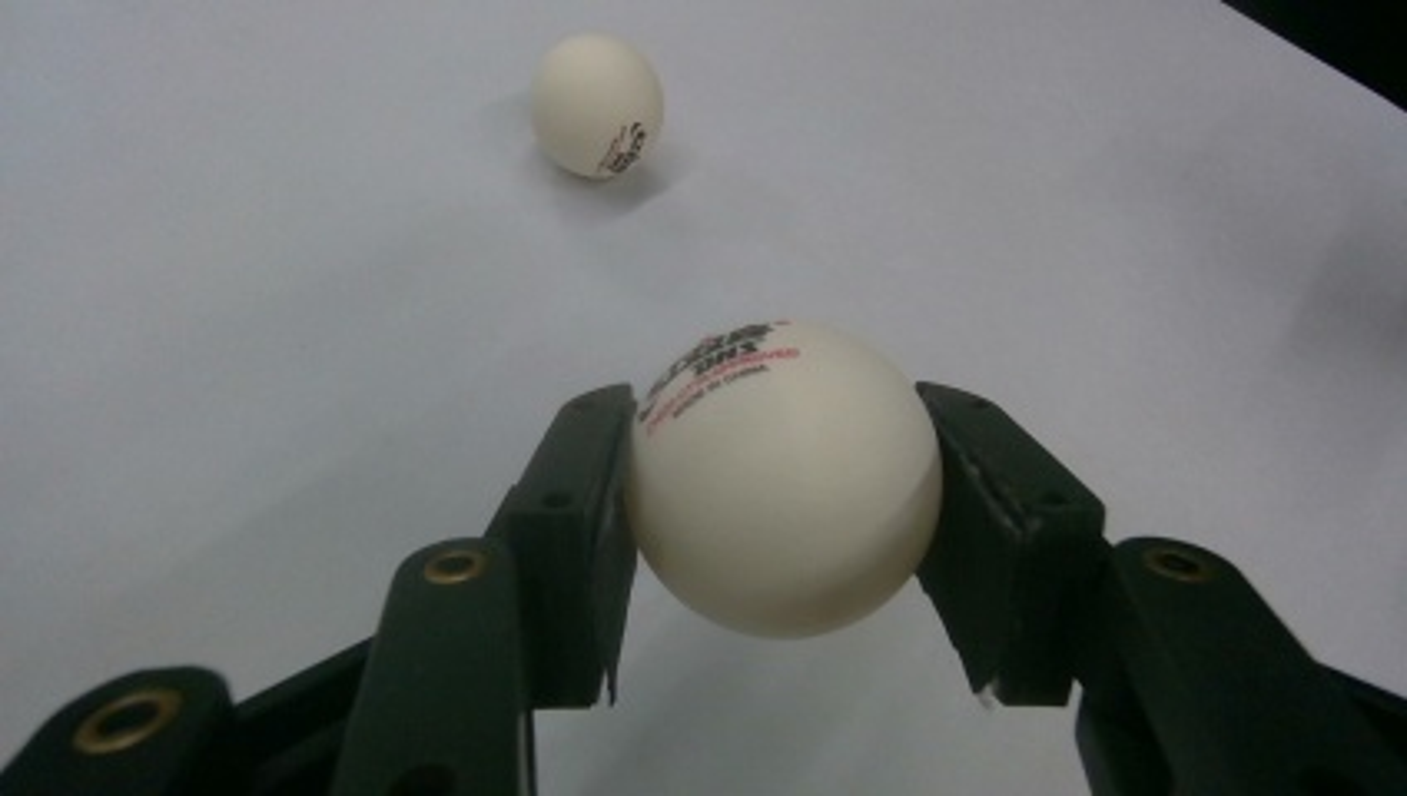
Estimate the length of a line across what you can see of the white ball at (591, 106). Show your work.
Real span ~ 3.7 cm
Endpoints: (532, 106), (662, 106)
Apparent span = 662 - 532 = 130 px
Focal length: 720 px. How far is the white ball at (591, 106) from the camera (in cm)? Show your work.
Depth = focal length * real span / apparent span = 720 * 3.7 / 130 = 20.5 cm
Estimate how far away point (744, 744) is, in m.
0.152
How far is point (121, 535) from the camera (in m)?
0.147
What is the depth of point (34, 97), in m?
0.198
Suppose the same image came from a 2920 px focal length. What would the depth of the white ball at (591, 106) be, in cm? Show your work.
Depth = focal length * real span / apparent span = 2920 * 3.7 / 130 = 83.1 cm
